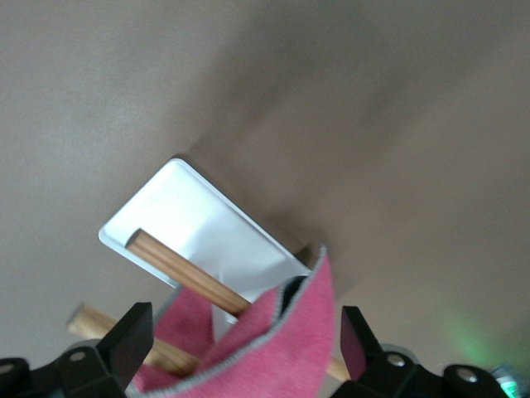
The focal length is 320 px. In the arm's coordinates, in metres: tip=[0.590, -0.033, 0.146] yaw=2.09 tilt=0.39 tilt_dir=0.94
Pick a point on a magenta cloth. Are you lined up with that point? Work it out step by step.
Magenta cloth: pixel (275, 352)
Where the gripper would land: (228, 202)
Error right in the picture ~ 0.019 m
Error up in the picture ~ -0.057 m
Picture right, in the arm's axes = (cos(yaw), sin(yaw)) = (cos(2.09), sin(2.09)) = (-0.496, 0.868)
Picture up, in the arm's axes = (-sin(yaw), cos(yaw)) = (-0.868, -0.496)
Move = error right * picture right + error up * picture up = 0.019 * (-0.496, 0.868) + (-0.057) * (-0.868, -0.496) = (0.040, 0.045) m
New position = tip + move = (0.590, -0.033) + (0.040, 0.045) = (0.630, 0.012) m
Length of the move = sqrt(0.040**2 + 0.045**2) = 0.060 m
Lined up (within 0.02 m)? 0.060 >= 0.02, so no
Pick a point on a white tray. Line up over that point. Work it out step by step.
White tray: pixel (179, 207)
Where the gripper would land: (228, 202)
Error right in the picture ~ -0.044 m
Error up in the picture ~ -0.001 m
Picture right, in the arm's axes = (cos(yaw), sin(yaw)) = (cos(2.09), sin(2.09)) = (-0.496, 0.868)
Picture up, in the arm's axes = (-sin(yaw), cos(yaw)) = (-0.868, -0.496)
Move = error right * picture right + error up * picture up = -0.044 * (-0.496, 0.868) + (-0.001) * (-0.868, -0.496) = (0.023, -0.038) m
New position = tip + move = (0.590, -0.033) + (0.023, -0.038) = (0.613, -0.071) m
Length of the move = sqrt(0.023**2 + (-0.038)**2) = 0.044 m
Lined up before moving (within 0.02 m)? 0.044 >= 0.02, so no
